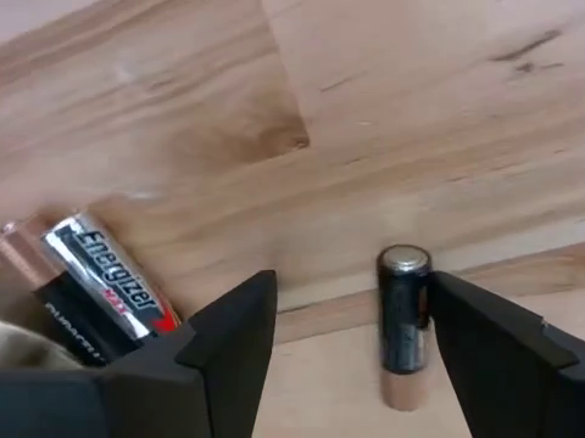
### How much distance lies between the fatter black-and-silver battery at (89, 290) and the spot at pixel (300, 104), point to point?
Approx. 80 mm.

### How much distance lies between the slim dark battery at (401, 323) and the spot at pixel (132, 242), point to point?
Approx. 85 mm.

### How much distance lies between the spot at pixel (201, 239) and the spot at pixel (202, 116), point to point?
Approx. 37 mm.

### How much distance lies between the spot at pixel (224, 55) and the spot at pixel (185, 344), point to point?
Approx. 67 mm.

### Tell me the distance from the viewpoint to the spot at pixel (185, 344).
Approx. 67 mm.

### Is the camera more than 80 mm away from the slim dark battery at (401, 323)? (yes/no)
Yes.

